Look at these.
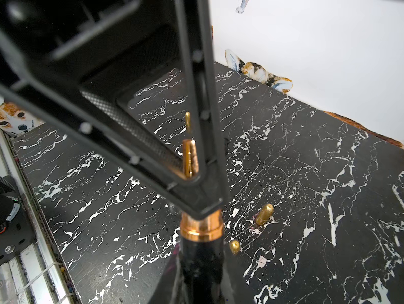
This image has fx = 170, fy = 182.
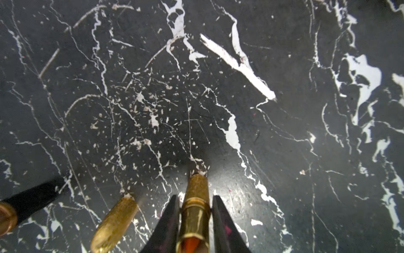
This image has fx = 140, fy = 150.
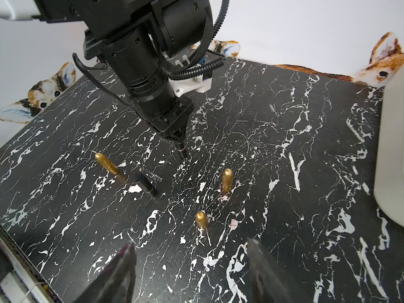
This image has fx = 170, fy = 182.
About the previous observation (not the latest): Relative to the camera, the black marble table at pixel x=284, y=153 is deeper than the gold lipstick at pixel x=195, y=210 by 4.2 centimeters.
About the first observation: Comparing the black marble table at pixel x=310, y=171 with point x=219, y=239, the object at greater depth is the black marble table at pixel x=310, y=171.
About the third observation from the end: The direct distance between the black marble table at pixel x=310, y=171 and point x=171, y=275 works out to 42.8 centimeters.
